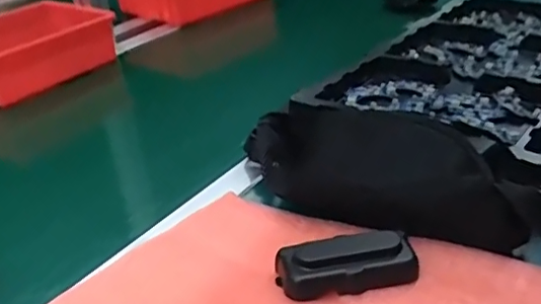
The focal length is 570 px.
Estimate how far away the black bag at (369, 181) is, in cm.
50.7
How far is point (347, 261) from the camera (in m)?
0.43
